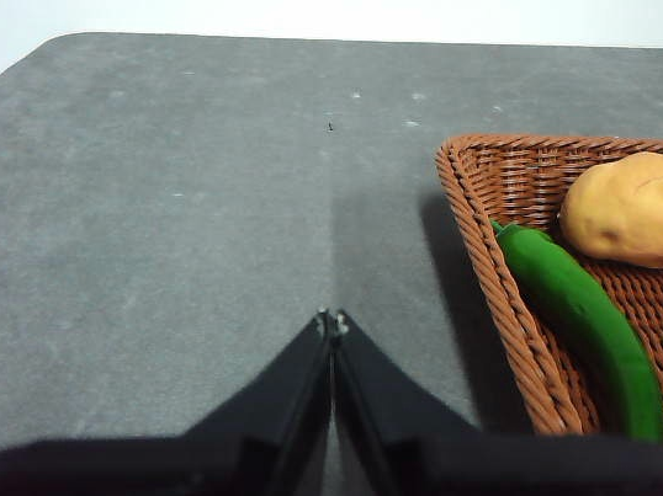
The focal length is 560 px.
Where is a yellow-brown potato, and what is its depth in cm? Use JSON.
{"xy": [641, 209], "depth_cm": 29.6}
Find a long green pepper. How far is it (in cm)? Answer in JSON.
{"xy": [567, 296], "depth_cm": 26.6}
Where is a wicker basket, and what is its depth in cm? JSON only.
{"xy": [508, 179], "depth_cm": 36.2}
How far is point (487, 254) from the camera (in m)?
0.254
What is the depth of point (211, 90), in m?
0.570
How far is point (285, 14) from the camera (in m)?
0.712
